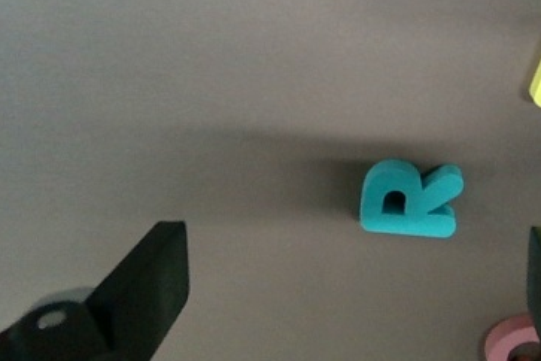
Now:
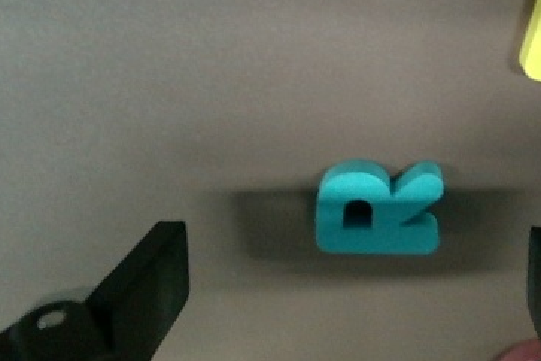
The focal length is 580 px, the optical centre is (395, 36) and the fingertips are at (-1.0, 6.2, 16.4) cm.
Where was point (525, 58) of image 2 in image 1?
[535, 91]
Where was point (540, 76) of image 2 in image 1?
out of view
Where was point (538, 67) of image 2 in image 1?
out of view
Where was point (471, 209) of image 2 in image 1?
[481, 201]
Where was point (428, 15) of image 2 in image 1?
[450, 37]
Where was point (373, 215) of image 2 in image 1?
[406, 203]
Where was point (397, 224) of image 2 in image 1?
[424, 212]
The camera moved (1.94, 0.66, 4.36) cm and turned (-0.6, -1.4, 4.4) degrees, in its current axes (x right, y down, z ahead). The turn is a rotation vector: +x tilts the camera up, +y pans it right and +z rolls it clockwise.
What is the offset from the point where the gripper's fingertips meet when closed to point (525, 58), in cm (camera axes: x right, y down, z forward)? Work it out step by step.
Same point in image 1: (535, 91)
Lens distortion: small
With the camera's turn undone = (535, 91) rotated by (0.6, 1.4, -4.4) degrees = (554, 74)
Shift in x = 554 − 525 = 29 px
Pixels from centre = 554 − 395 = 159 px
Depth = (focal length × move right − pixels from centre × move ahead) / shift = (580 × 1.94 − 159 × 4.36) / 29 = (1125.2 − 693.24) / 29 = 431.96 / 29 = 14.9 cm
Right of the camera = (x − centre x) × depth / focal length = (525 − 395) × 14.9 / 580 = 3.3 cm
Down from the camera = (y − centre y) × depth / focal length = (58 − 36) × 14.9 / 580 = 0.6 cm
From the fingertips = (right, down, depth) − fingertips = (3.3, 0.6, 14.9) − (-1.0, 6.2, 16.4) = (4.3, -5.6, -1.5) cm
Would the fingertips close on that exact spot? no
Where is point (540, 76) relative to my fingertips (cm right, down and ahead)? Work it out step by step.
Same point in image 1: out of view, so can't triangulate
Depth ≈ 14.8 cm
Right of the camera = (x − centre x) × depth / focal length = (540 − 395) × 14.8 / 580 = 3.7 cm
Down from the camera = (y − centre y) × depth / focal length = (76 − 36) × 14.8 / 580 = 1.0 cm
From the fingertips = (right, down, depth) − fingertips = (3.7, 1.0, 14.8) − (-1.0, 6.2, 16.4) = (4.7, -5.2, -1.6) cm
Would the fingertips close on that exact spot? no
